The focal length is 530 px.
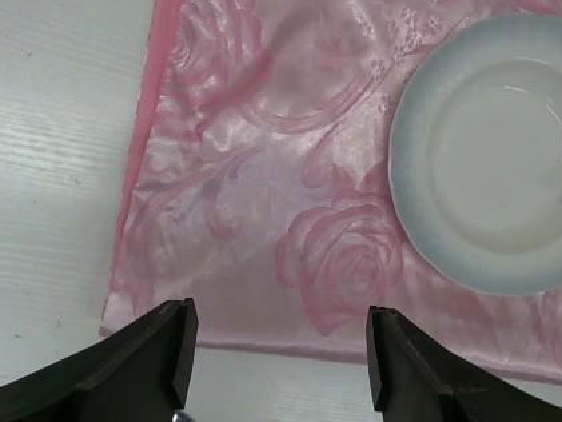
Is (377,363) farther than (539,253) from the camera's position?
No

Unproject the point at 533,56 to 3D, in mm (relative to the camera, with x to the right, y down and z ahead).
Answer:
(194, -118, 405)

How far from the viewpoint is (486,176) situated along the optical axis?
0.423 metres

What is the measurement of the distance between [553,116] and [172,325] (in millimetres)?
400

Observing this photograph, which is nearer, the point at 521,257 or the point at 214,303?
the point at 214,303

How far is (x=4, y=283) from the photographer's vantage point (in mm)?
343

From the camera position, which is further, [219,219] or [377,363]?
[219,219]

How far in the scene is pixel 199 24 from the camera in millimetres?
359

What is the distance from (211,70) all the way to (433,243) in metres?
0.202

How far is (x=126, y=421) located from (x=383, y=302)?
1.095 feet

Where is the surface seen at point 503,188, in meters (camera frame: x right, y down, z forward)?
(0.184, -0.018, 0.427)

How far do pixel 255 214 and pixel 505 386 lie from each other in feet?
0.985

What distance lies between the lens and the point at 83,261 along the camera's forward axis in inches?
13.98

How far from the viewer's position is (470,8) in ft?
1.318

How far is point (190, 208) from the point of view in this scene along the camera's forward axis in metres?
0.365

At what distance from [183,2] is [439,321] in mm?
307

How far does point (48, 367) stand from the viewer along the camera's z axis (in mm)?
97

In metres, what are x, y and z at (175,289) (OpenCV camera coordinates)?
(-0.073, 0.055, 0.364)

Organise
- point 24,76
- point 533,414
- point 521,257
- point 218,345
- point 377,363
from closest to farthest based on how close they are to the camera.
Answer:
1. point 533,414
2. point 377,363
3. point 24,76
4. point 218,345
5. point 521,257

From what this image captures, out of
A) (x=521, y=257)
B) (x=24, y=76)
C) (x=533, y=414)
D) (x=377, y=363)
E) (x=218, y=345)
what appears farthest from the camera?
(x=521, y=257)

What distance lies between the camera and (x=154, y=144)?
0.355 m

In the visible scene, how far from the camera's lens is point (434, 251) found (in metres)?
0.390

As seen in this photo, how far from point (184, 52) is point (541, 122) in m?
0.287
